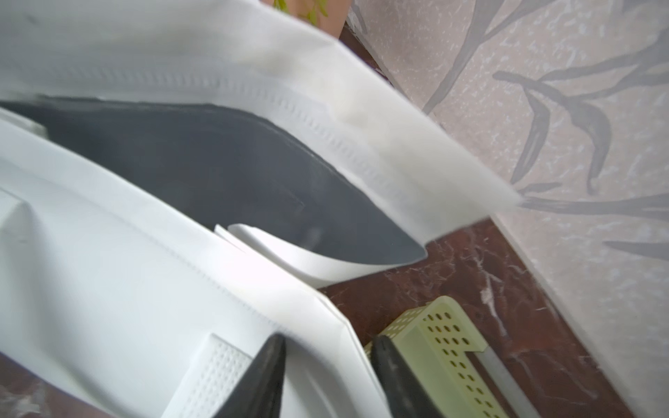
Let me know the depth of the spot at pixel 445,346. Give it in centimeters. Estimated at 29.4 cm.
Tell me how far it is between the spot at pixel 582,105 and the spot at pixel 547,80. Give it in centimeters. Roughly 5.4 cm.
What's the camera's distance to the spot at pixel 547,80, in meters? Around 0.327 m.
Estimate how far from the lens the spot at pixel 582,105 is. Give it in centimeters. I'd say 30.6 cm.
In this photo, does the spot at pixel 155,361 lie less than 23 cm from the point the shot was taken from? yes
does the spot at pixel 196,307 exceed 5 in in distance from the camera no
